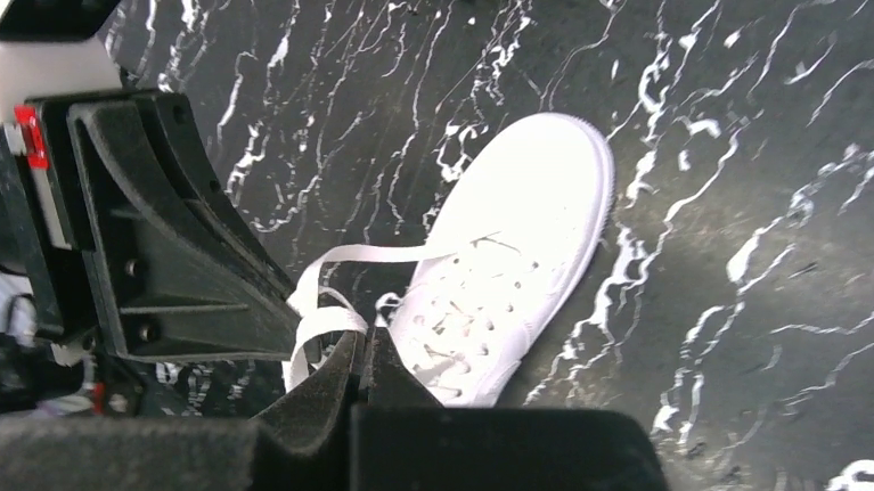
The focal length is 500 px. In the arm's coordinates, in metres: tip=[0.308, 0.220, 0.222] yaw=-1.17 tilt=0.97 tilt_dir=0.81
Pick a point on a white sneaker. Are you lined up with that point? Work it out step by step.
White sneaker: pixel (503, 256)
Where the gripper would land if lowered straight down: (490, 309)
Error right in the picture ≈ 0.004 m
Error up in the picture ≈ 0.027 m
Picture right, in the arm's axes = (cos(yaw), sin(yaw)) = (cos(-1.17), sin(-1.17)) = (0.390, -0.921)
Picture up, in the arm's axes = (-sin(yaw), cos(yaw)) = (0.921, 0.390)
Move = error right · picture right + error up · picture up = 0.004 · (0.390, -0.921) + 0.027 · (0.921, 0.390) = (0.026, 0.007) m
New position = tip + move = (0.308, 0.220) + (0.026, 0.007) = (0.334, 0.227) m
Length of the move = √(0.026² + 0.007²) = 0.027 m
Lined up (within 0.02 m)? 0.027 ≥ 0.02, so no
